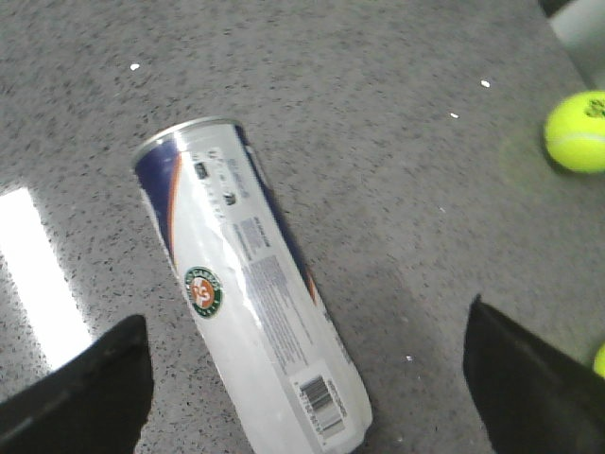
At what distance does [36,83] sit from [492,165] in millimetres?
361

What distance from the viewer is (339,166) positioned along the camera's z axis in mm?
369

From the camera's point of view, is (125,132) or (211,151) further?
(125,132)

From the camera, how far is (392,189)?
0.375 m

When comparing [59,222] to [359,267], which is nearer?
[59,222]

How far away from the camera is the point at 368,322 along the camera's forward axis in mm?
342

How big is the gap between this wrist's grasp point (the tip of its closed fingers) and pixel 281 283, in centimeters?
14.9

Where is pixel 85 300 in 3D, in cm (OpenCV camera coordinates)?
(-13.9, 5.5, 30.4)

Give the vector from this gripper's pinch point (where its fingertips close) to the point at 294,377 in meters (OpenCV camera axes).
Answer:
(-0.006, 0.055, 0.134)

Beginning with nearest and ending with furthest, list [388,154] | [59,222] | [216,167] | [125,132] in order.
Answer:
[216,167] < [59,222] < [125,132] < [388,154]

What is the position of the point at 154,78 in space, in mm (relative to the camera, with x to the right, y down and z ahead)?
(-109, -104, 352)

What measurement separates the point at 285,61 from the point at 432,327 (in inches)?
9.42

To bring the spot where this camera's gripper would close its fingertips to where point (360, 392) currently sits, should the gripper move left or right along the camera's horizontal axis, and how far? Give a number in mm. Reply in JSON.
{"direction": "right", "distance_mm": 33}

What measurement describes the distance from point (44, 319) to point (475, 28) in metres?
0.424

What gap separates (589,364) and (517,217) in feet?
0.422

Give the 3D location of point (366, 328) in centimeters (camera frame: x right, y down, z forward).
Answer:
(4.9, 8.2, 34.1)

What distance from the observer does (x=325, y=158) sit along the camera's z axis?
0.368 meters

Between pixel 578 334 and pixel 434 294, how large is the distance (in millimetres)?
128

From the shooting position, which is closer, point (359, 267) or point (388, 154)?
point (359, 267)

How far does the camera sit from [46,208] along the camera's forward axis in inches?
12.26

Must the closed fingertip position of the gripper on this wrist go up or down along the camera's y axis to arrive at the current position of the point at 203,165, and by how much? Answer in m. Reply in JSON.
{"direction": "up", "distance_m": 0.061}

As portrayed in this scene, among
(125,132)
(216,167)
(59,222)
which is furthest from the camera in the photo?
(125,132)

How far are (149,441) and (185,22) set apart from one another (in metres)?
0.302

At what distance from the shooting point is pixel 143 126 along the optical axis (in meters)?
0.341

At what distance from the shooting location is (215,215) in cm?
26.2

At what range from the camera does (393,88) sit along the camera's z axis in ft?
1.307

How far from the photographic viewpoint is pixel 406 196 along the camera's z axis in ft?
1.233
